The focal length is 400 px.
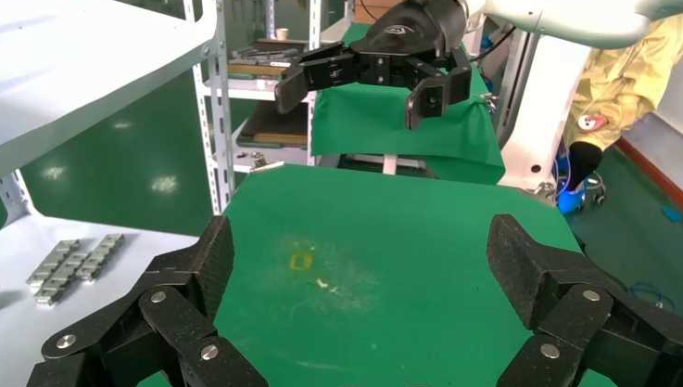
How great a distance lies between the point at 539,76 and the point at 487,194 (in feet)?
4.351

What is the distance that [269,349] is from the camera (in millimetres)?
469

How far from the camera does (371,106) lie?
4.600ft

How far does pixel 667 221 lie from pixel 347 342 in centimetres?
288.4

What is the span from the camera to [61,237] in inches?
31.23

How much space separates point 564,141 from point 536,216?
1.774 meters

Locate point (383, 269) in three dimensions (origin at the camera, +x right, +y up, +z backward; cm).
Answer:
(6.2, -11.4, -60.2)

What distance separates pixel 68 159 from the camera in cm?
255.2

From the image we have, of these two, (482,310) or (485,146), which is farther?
(485,146)

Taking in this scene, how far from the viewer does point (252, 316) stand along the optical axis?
1.672ft

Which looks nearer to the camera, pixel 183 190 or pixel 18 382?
pixel 18 382

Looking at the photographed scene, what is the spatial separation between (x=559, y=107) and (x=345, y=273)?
5.701ft

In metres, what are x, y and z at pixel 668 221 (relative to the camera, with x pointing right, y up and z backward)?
(2.037, -0.174, -2.542)

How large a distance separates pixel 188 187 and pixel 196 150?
47.8cm

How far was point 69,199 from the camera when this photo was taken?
2.200m

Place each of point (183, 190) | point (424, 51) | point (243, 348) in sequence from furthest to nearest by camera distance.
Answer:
point (183, 190)
point (243, 348)
point (424, 51)

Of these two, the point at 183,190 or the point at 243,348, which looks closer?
the point at 243,348

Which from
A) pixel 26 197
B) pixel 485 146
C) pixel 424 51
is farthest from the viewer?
pixel 485 146

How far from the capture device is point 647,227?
2.460 metres

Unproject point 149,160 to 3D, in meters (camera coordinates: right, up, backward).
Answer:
(-1.263, 0.219, -2.615)

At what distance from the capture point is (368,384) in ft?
1.451

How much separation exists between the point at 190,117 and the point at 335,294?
3.041 metres

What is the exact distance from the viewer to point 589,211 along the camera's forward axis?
8.449 feet
